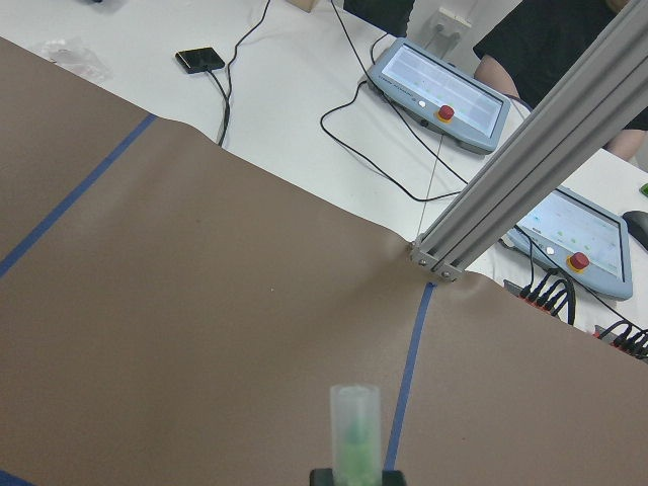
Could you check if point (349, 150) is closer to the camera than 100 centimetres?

Yes.

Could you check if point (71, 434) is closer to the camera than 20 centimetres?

No.

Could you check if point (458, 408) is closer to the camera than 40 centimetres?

No.

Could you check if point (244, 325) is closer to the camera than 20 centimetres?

No.

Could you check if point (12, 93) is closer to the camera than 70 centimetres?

Yes.

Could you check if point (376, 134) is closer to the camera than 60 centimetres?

No.

